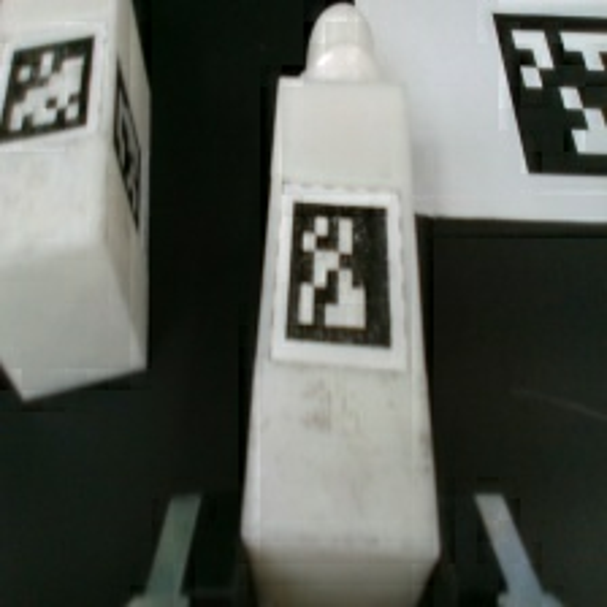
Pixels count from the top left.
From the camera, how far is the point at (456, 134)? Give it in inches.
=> Roughly 5.5 in.
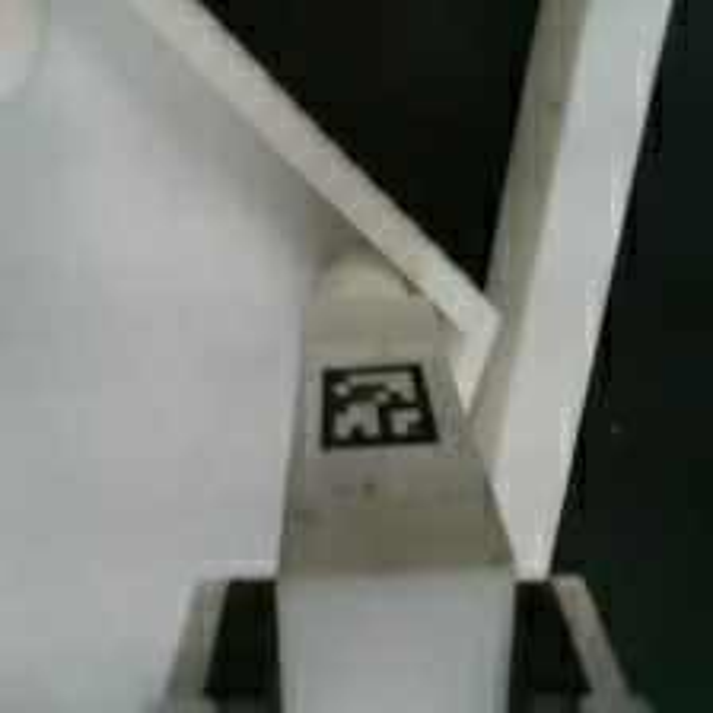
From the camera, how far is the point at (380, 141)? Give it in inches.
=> Roughly 5.8 in.
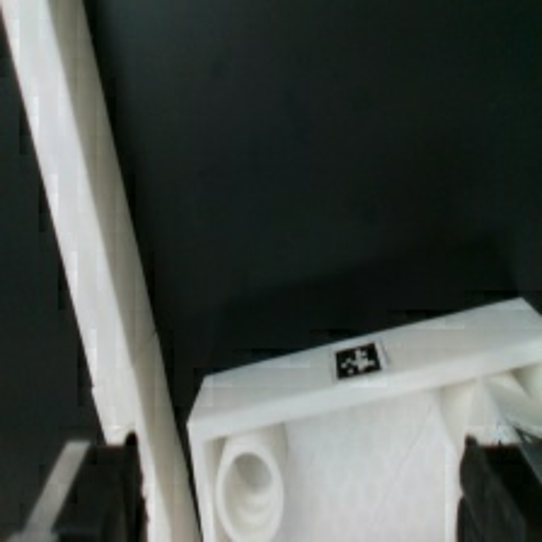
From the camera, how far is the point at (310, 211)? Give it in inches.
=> Roughly 7.6 in.
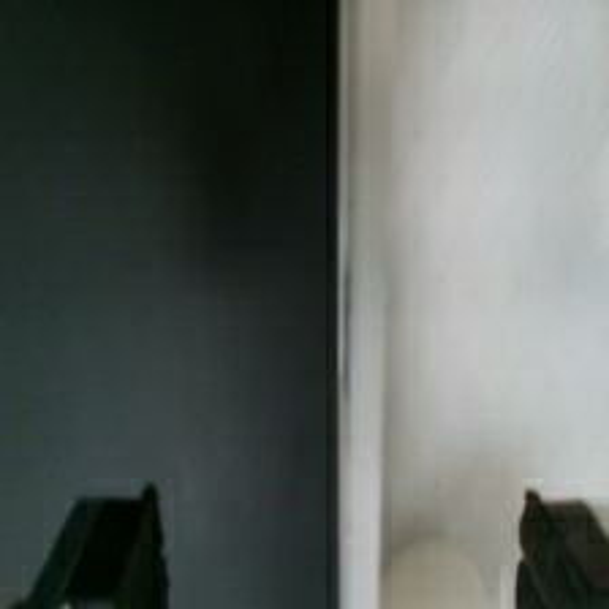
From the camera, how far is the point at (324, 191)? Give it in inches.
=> Roughly 4.2 in.
